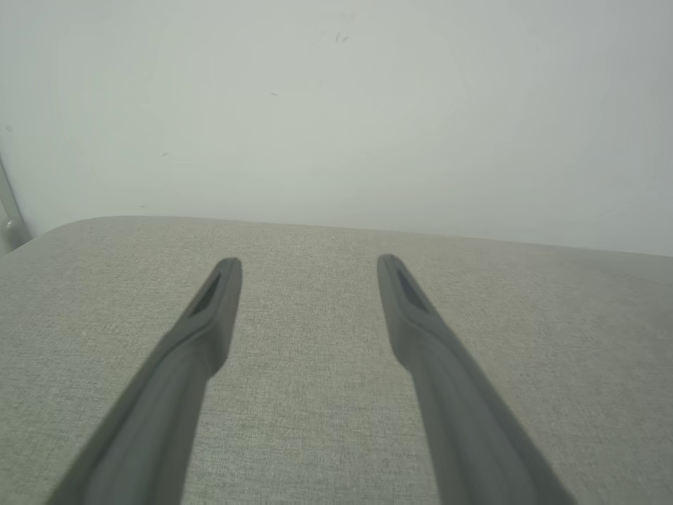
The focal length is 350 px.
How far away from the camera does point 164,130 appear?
0.612 metres

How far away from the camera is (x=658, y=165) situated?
2.064ft

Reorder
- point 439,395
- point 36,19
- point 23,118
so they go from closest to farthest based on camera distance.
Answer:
1. point 439,395
2. point 36,19
3. point 23,118

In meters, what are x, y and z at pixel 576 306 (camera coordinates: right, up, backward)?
(0.246, -0.056, -0.356)

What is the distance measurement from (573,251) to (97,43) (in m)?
0.820

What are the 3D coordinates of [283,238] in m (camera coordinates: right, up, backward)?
(-0.071, 0.020, -0.457)

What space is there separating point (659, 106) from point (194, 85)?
2.649ft

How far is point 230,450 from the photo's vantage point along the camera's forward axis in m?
0.208

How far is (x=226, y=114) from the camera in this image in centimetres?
59.8

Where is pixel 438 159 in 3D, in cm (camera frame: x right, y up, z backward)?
(18.6, 17.0, -62.9)

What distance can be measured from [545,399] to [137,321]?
0.328 m

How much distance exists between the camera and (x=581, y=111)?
587 millimetres

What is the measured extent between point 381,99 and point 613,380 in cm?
49.7

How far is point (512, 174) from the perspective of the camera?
2.105ft

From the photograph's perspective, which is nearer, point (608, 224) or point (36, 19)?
point (36, 19)

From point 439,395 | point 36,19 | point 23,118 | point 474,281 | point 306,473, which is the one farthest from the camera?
point 23,118

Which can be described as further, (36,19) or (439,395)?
(36,19)

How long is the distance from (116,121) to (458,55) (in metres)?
0.610

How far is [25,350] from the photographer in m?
0.256

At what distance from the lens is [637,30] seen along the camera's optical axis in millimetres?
525

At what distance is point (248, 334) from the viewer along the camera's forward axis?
0.287 m

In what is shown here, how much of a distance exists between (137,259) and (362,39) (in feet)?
1.528
